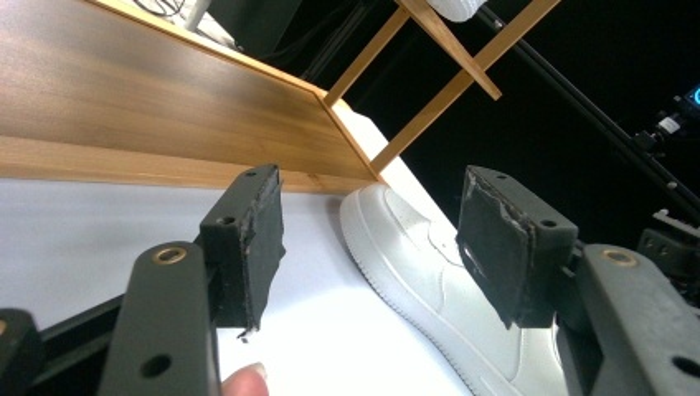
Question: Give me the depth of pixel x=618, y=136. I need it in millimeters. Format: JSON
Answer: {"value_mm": 1056}

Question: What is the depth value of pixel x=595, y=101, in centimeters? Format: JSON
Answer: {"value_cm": 109.5}

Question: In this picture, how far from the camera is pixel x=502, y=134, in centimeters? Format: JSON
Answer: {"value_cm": 122.8}

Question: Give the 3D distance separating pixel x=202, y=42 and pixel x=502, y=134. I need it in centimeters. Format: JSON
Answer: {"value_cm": 107.8}

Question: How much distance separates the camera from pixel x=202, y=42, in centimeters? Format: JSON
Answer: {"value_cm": 40.0}

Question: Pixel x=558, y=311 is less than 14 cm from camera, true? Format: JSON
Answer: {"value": true}

